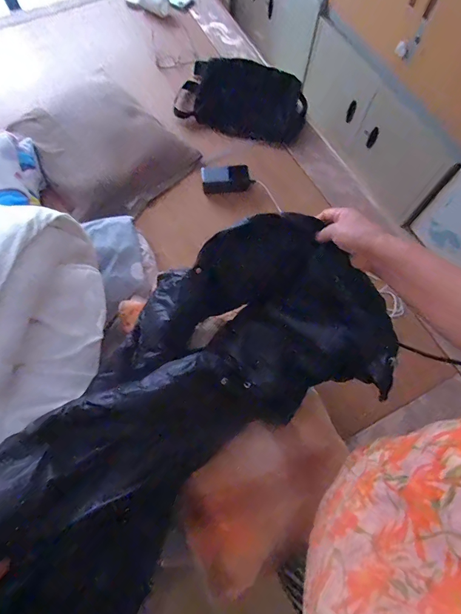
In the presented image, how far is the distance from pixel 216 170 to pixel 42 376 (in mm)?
666

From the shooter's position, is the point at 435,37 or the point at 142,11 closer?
the point at 435,37

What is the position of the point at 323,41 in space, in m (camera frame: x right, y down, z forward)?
(0.375, -1.078, 1.436)

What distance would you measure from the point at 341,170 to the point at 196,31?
0.738m

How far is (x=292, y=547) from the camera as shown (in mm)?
576

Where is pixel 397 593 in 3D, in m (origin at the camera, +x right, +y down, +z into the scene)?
(0.114, 0.195, 0.242)

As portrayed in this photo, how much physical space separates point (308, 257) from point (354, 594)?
1.276ft

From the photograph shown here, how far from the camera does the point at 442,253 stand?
1434mm

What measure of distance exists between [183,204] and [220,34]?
2.254ft

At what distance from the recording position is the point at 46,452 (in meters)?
0.494

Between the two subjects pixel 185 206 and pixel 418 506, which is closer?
pixel 418 506

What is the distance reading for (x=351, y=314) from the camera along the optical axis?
0.520 meters

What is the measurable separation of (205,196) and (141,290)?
344 millimetres

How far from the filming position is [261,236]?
54.0 centimetres

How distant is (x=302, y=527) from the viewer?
1.917 ft

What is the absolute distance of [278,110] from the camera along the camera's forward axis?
1011mm

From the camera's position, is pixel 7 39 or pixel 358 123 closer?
pixel 7 39

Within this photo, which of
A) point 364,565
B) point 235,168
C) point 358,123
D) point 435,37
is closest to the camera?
point 364,565

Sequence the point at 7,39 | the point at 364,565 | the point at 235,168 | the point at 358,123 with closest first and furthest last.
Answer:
the point at 364,565 → the point at 235,168 → the point at 7,39 → the point at 358,123

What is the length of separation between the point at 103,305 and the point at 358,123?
1456 millimetres

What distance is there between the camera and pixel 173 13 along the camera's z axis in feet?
4.026

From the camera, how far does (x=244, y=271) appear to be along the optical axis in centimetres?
57.0

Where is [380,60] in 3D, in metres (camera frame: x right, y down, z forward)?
(0.592, -0.972, 1.398)
